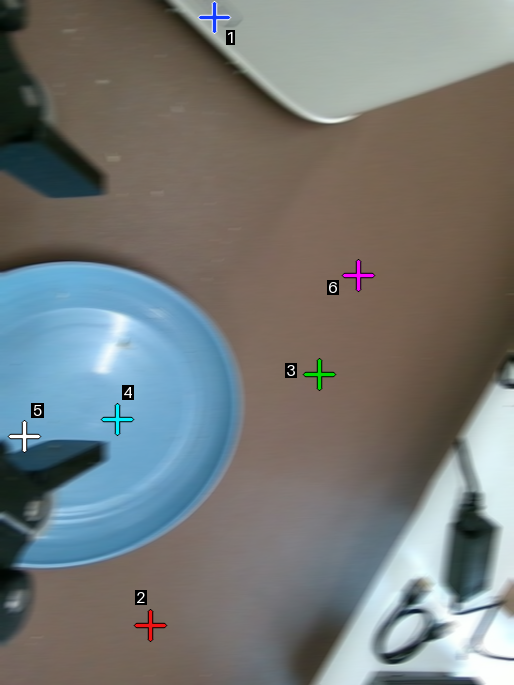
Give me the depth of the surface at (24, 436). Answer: 25.4 cm.
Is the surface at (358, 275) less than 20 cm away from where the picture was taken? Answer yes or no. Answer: No.
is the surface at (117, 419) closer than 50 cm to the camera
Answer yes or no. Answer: Yes.
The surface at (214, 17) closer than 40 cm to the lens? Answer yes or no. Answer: Yes.
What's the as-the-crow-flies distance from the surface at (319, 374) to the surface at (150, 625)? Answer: 26.1 cm.
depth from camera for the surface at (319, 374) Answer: 33.9 cm.
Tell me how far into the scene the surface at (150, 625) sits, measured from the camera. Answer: 35.4 cm.
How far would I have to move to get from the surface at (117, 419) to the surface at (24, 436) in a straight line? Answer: 5.6 cm.
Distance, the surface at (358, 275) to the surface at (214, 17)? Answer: 19.1 cm.
